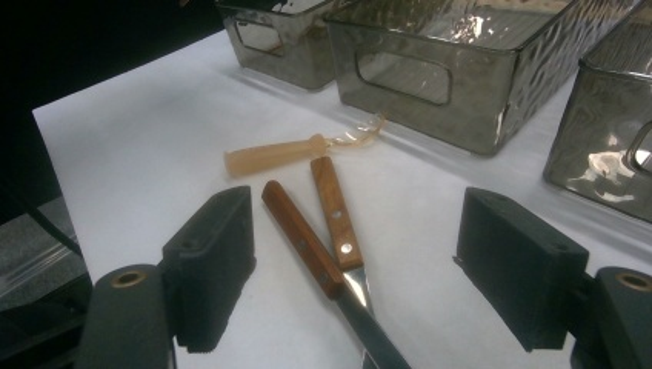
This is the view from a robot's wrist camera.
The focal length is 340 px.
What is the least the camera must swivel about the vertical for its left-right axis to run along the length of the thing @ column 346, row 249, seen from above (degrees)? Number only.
79
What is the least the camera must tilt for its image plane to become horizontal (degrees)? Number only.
46
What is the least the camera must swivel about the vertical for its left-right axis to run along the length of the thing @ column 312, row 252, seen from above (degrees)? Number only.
61
